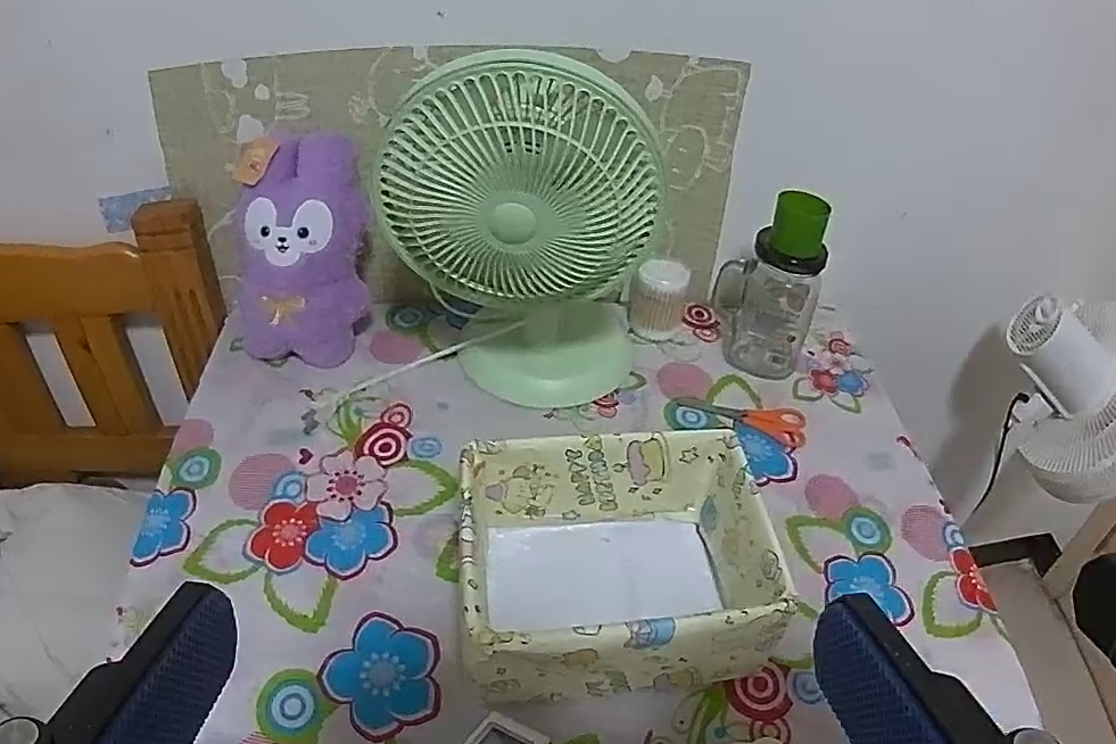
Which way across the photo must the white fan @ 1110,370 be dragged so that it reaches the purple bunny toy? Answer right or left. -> left
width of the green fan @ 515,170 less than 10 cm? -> No
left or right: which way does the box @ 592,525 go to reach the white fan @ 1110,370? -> right
